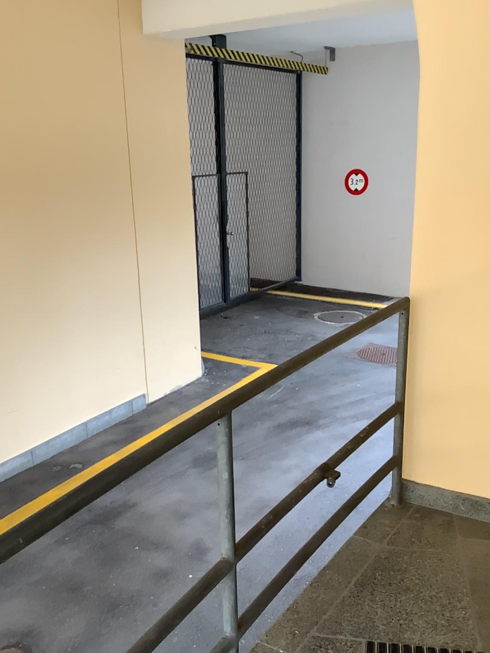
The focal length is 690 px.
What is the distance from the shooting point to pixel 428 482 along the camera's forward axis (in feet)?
9.90

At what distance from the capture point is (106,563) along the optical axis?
13.4 ft

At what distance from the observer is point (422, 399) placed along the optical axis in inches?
115

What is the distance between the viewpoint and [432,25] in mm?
2594

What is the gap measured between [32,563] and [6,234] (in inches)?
91.4

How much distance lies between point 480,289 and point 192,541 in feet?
8.52

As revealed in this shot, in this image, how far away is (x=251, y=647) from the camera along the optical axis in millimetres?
2136

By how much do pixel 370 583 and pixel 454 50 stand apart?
1982 millimetres

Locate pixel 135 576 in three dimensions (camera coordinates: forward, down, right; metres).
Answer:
(3.99, 1.47, -0.65)

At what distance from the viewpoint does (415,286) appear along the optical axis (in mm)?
2834

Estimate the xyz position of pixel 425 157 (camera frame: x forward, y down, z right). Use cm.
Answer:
(272, -66, 71)

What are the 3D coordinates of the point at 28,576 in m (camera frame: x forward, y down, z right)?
(4.05, 1.50, -1.29)

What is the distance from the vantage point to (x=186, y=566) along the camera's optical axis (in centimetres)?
410

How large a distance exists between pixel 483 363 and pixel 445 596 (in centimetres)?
93

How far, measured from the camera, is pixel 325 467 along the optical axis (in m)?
2.40

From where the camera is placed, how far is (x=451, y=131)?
2650 millimetres

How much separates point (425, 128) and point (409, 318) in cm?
75
